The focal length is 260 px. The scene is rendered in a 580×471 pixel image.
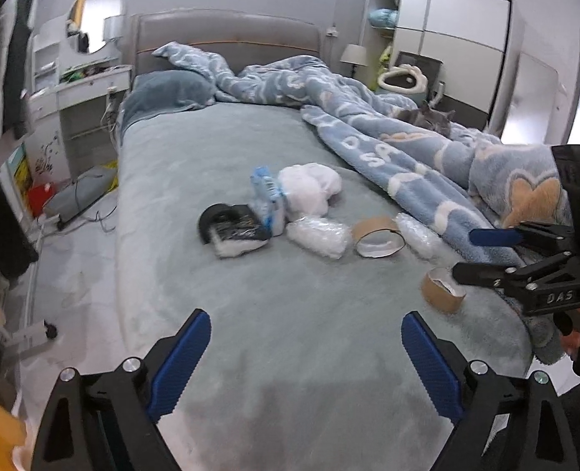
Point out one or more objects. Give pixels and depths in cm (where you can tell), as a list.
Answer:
- white dresser (77, 86)
- black packet (234, 228): 25.9 cm
- low cardboard tape core (442, 291): 20.4 cm
- blue-white wrapper (267, 199): 26.9 cm
- grey-green bed (232, 153): 48.0 cm
- rumpled blue duvet (390, 141): 45.9 cm

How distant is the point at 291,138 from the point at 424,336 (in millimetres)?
572

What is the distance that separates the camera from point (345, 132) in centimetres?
50.8

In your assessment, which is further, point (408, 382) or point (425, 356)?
point (408, 382)

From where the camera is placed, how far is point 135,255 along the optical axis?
0.848ft

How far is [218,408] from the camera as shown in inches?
5.42

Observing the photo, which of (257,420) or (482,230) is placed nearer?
(257,420)

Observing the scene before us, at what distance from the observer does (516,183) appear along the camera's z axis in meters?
0.215

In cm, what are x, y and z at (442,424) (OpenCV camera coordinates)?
(10.6, 13.4, 11.9)

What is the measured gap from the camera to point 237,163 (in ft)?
1.447

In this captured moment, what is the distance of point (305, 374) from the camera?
161 millimetres

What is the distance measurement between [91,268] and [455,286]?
1.074 meters

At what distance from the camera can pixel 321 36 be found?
1726 millimetres

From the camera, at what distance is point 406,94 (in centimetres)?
155.0

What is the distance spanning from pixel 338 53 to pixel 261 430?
8.750ft

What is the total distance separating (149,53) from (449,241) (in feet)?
5.807

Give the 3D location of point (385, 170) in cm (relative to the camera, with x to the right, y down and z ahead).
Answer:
(15.4, -10.6, 38.6)

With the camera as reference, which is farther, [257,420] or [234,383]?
[234,383]
